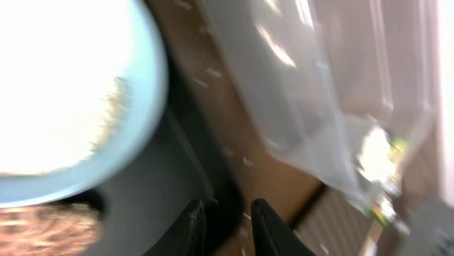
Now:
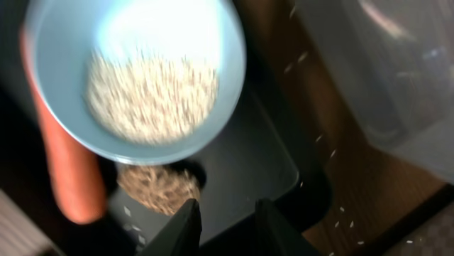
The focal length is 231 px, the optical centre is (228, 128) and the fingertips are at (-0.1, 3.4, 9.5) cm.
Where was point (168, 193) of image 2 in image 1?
[55, 237]
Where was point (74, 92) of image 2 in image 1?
out of view
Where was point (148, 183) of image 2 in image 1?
[23, 228]
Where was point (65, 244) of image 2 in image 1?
out of view
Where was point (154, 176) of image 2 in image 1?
[34, 216]
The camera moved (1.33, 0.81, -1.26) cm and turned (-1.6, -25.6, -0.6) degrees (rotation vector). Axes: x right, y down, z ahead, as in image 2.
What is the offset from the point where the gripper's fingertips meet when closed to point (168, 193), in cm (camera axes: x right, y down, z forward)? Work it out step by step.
Match in image 1: (55, 237)
Lens distortion: small
Corrected for the turn = (55, 237) rotated by (1.6, 25.6, 0.6) degrees = (182, 209)
Parallax in y = 209 - 193 = 16 px
Pixels from centre = 209 - 128 = 81 px
Depth = (focal length * move down - pixels from centre * move ahead) / parallax = (231 * 0.81 - 81 * (-1.26)) / 16 = (187.11 - (-102.06)) / 16 = 289.17 / 16 = 18.1 cm
Right of the camera = (x - centre x) * depth / focal length = (168 - 228) * 18.1 / 231 = -4.7 cm
Down from the camera = (y - centre y) * depth / focal length = (193 - 128) * 18.1 / 231 = 5.1 cm
From the fingertips = (right, down, depth) - fingertips = (-4.7, 5.1, 18.1) - (-0.1, 3.4, 9.5) = (-4.6, 1.7, 8.6) cm
Would the fingertips close on that exact spot? no
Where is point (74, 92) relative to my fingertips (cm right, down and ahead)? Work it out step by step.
Match in image 1: out of view, so can't triangulate
Estimated depth ~ 15.3 cm
Right of the camera ~ -10.4 cm
Down from the camera ~ -2.4 cm
From the fingertips = (right, down, depth) - fingertips = (-10.4, -2.4, 15.3) - (-0.1, 3.4, 9.5) = (-10.3, -5.8, 5.8) cm
Would the fingertips close on that exact spot? no
